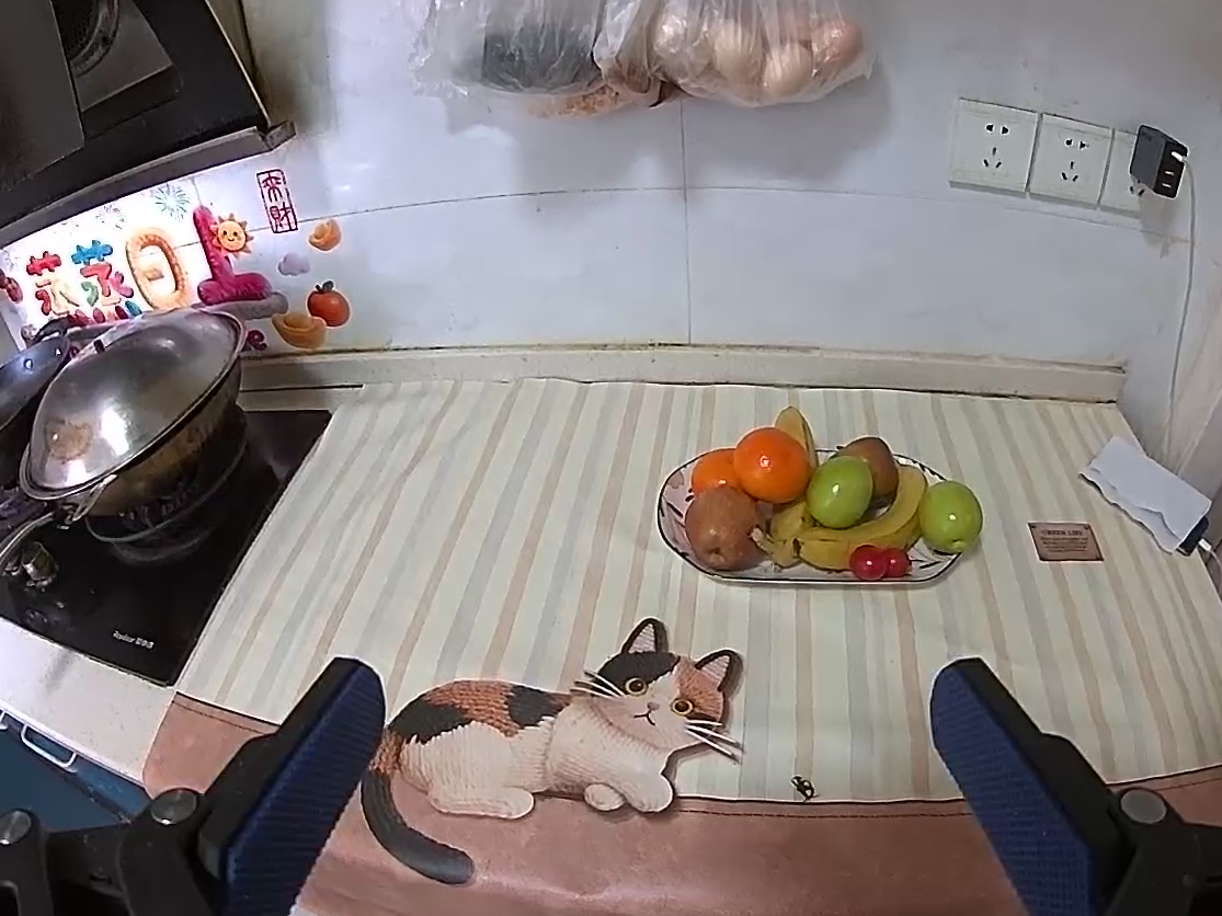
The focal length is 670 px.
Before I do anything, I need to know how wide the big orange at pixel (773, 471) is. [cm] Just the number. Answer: 5.9
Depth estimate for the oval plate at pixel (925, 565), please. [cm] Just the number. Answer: 54.0
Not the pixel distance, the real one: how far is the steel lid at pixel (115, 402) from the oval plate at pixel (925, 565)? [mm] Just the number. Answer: 781
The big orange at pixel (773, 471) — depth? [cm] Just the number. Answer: 53.1
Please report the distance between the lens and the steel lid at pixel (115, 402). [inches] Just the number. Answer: 19.9
